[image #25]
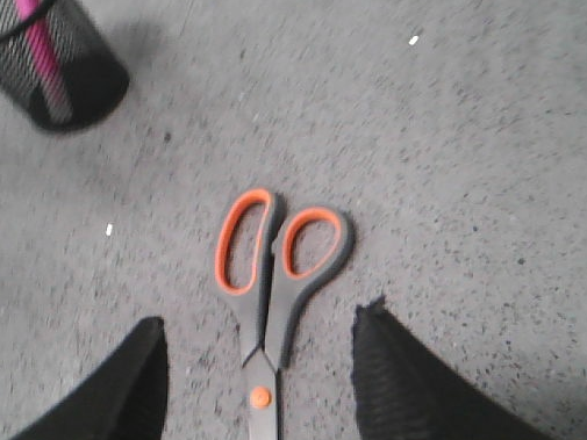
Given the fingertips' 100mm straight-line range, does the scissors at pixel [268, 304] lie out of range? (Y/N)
Y
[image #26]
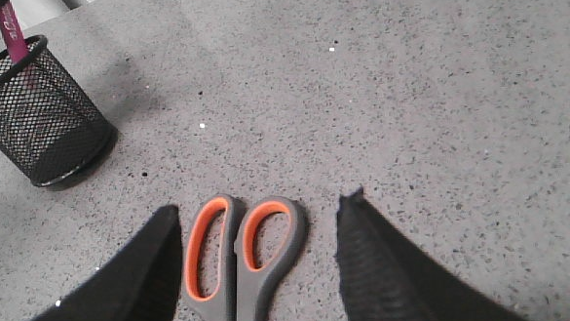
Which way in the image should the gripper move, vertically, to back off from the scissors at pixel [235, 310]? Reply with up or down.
up
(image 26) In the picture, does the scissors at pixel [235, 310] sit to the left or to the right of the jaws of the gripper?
left
